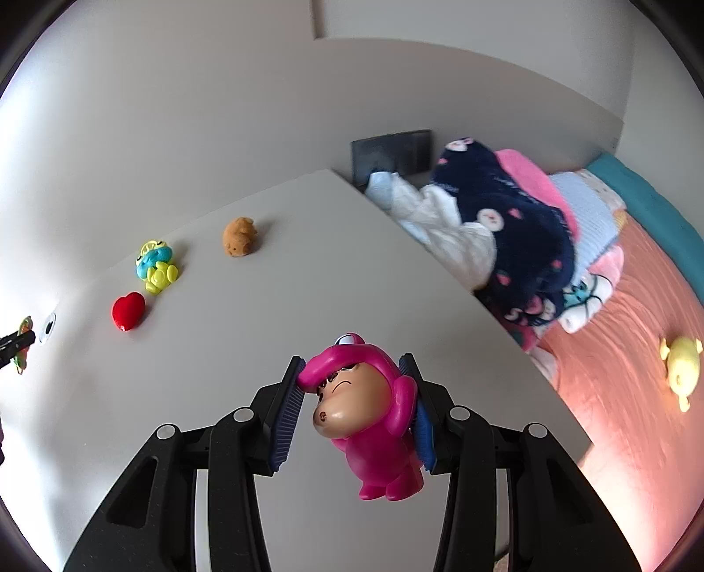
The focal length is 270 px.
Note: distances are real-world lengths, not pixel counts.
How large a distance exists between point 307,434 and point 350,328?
92 mm

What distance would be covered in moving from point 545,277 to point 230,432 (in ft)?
1.311

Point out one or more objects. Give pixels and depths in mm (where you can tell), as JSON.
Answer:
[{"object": "red heart", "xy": [128, 310], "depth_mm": 222}, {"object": "desk", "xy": [307, 263], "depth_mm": 270}, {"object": "brown toy", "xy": [240, 236], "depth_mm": 271}, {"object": "dark panel", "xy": [391, 152], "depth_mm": 427}, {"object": "yellow plush", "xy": [681, 365]}, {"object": "pink hooded figure toy", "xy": [364, 417], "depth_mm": 84}]

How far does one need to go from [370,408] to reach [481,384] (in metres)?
0.138

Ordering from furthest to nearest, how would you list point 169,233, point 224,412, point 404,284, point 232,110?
point 169,233 > point 232,110 > point 404,284 > point 224,412

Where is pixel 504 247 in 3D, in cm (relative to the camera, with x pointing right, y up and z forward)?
(21.9, 6.9, 33.9)

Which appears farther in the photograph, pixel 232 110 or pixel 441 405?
pixel 232 110

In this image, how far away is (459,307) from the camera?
0.226 metres

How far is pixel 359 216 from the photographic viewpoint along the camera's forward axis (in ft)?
1.034

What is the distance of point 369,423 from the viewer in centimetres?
8.5

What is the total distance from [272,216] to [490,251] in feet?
0.989

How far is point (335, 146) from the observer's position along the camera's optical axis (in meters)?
0.383

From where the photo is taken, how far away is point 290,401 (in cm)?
8.9

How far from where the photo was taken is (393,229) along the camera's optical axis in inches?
11.66

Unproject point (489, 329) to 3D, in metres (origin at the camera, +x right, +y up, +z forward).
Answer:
(0.118, -0.029, 0.210)

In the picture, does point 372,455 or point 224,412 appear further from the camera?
point 224,412

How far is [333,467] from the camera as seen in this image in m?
0.154

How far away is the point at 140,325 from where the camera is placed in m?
0.234
